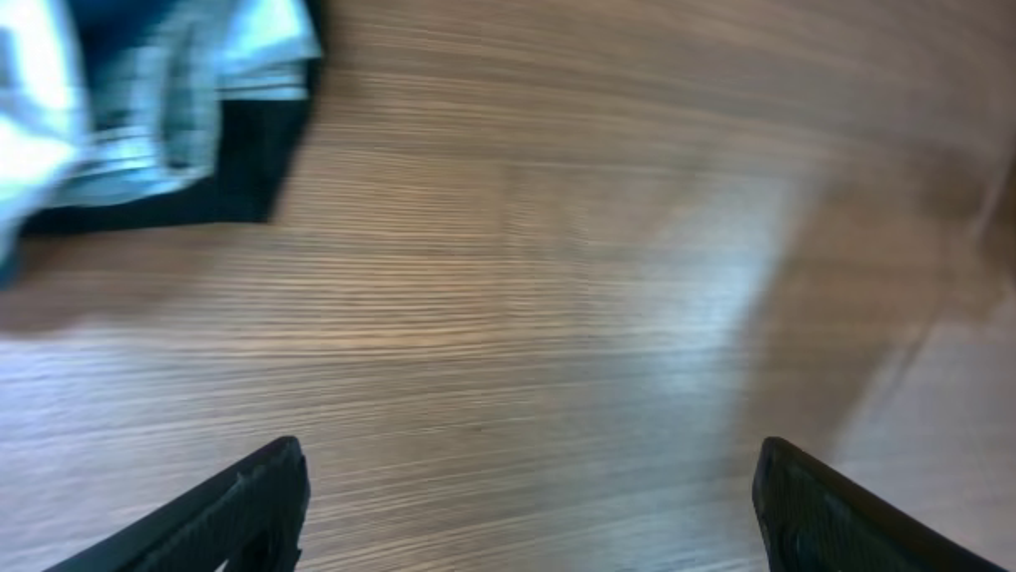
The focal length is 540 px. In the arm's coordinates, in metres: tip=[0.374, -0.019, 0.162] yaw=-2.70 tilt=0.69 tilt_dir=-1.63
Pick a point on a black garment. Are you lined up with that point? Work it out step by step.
Black garment: at (231, 196)
Spot straight below the gripper: (397, 389)
Gap right in the image ~ -0.074 m
Gap up in the image ~ 0.082 m
Image right, in the arm's axes = (cos(yaw), sin(yaw)) = (cos(-2.70), sin(-2.70)) = (-0.904, -0.427)
Image up, in the arm's axes = (-sin(yaw), cos(yaw)) = (0.427, -0.904)
Move = gap right * image right + gap up * image up = -0.074 * (-0.904, -0.427) + 0.082 * (0.427, -0.904) = (0.102, -0.043) m
New position = tip + move = (0.374, -0.019) + (0.102, -0.043) = (0.476, -0.062) m
Length of the move = sqrt(0.102**2 + (-0.043)**2) = 0.111 m
Lined up (within 0.02 m)? 0.111 >= 0.02, so no
